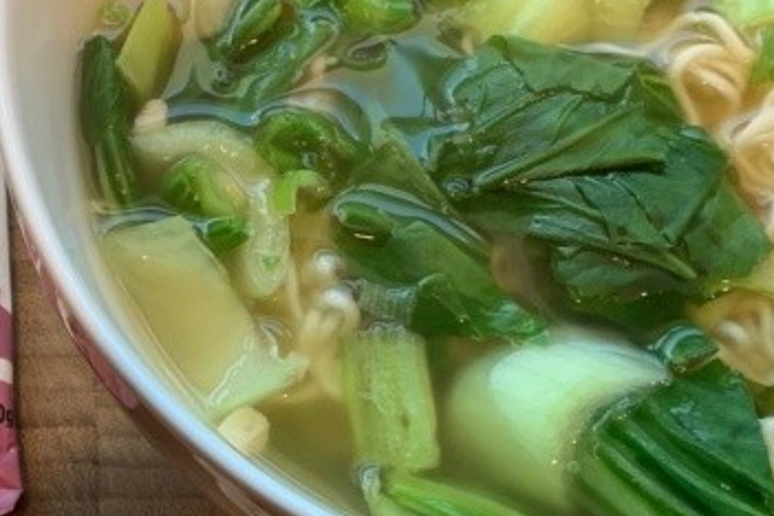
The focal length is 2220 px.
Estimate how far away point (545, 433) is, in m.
0.34
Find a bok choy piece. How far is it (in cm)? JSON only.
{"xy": [596, 177], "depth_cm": 35.2}
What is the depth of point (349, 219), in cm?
35.5
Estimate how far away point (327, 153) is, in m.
0.36
